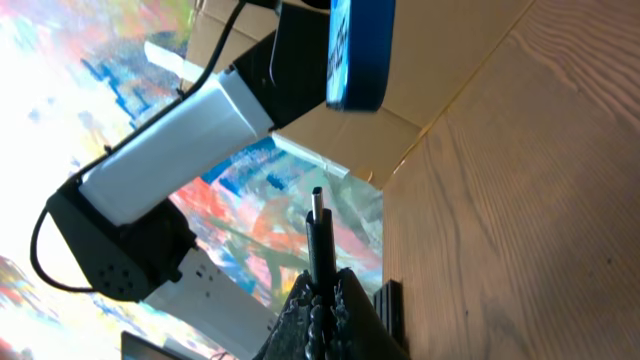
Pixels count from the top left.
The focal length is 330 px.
Input: How far back from the lens is the point at (393, 309) in inches?
Output: 21 inches.
Input: What is the true 3D distance from the point at (63, 83) to the point at (200, 234) in inches?
Output: 25 inches.
Input: How far is the point at (244, 245) from me, looking through this camera in inches?
Output: 46 inches.
Input: Please tell me the depth of the point at (224, 180) as seen from the camera. Report lengths in inches.
Output: 40 inches.
Input: How far is the point at (200, 234) from me, looking through this camera in inches?
Output: 47 inches.
